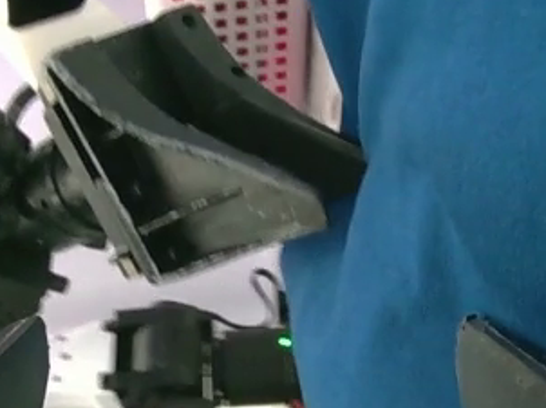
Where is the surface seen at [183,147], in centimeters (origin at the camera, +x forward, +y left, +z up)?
(26.1, 3.3, 2.0)

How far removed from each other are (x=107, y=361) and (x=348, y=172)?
1.063 ft

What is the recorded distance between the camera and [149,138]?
263mm

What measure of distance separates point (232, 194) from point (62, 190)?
0.104 metres

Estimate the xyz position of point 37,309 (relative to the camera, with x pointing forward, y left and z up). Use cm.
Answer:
(39.6, 13.3, -6.0)

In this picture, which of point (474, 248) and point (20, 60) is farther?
point (20, 60)

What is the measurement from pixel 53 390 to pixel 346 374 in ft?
1.265

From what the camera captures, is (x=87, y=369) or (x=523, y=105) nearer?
(x=523, y=105)

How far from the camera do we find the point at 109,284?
860 mm

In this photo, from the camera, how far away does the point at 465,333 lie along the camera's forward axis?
0.145 meters

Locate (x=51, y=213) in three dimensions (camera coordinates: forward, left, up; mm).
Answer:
(338, 106, -5)

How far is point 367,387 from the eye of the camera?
0.192 metres

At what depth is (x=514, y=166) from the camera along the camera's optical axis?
0.429 ft

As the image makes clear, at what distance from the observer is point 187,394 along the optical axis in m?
0.525

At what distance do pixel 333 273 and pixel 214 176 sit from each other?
5.6 centimetres

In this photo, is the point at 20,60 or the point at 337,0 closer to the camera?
the point at 337,0

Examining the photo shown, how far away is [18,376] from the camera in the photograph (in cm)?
12.8

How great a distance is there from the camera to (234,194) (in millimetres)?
260

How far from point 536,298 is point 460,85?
4.7 cm

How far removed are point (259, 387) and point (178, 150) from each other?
321mm

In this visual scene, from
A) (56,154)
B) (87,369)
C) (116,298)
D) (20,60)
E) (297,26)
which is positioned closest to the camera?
(20,60)

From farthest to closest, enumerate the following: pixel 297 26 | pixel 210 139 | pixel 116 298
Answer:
1. pixel 116 298
2. pixel 297 26
3. pixel 210 139

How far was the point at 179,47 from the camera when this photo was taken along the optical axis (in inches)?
11.98
